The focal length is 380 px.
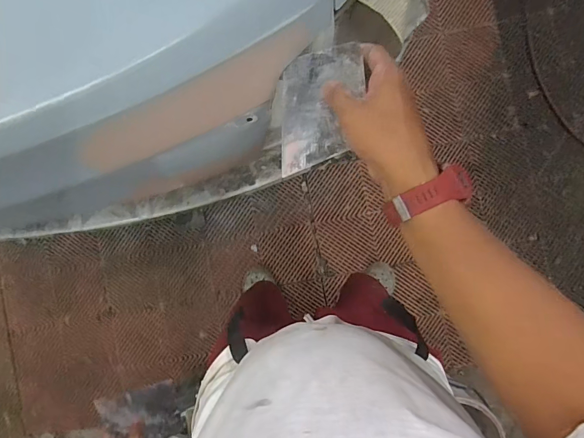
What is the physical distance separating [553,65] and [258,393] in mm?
1651

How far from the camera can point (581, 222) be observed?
1338 millimetres

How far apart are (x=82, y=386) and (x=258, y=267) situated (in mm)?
810

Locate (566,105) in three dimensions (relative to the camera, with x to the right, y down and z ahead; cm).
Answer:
(101.2, -42.0, 139.6)

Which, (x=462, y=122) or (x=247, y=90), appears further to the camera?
(x=462, y=122)

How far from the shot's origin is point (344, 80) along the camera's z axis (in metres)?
0.385

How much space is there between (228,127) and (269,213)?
90.4cm

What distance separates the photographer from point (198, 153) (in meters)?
0.568

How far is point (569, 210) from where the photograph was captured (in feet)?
4.409

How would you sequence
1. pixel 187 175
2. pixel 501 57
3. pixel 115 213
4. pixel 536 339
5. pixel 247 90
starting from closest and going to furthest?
pixel 536 339, pixel 247 90, pixel 187 175, pixel 115 213, pixel 501 57

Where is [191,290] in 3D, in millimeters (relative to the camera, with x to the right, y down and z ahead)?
(-378, 271, 1425)

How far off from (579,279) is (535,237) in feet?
0.844

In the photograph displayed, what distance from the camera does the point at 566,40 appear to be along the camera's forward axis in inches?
54.32

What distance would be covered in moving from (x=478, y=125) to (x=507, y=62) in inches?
9.20

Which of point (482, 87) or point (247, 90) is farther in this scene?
point (482, 87)

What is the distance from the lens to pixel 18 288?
142.4 centimetres

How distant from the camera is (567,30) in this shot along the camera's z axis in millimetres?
1372

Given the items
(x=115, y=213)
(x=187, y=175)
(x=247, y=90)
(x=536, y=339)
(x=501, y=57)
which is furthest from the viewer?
(x=501, y=57)

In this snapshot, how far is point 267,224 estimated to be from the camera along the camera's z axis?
4.573 ft

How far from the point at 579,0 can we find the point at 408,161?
1546 millimetres

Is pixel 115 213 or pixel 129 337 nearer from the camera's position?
pixel 115 213

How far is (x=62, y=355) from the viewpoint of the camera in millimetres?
1417

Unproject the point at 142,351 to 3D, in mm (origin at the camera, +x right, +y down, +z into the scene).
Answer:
(-565, 498, 1424)
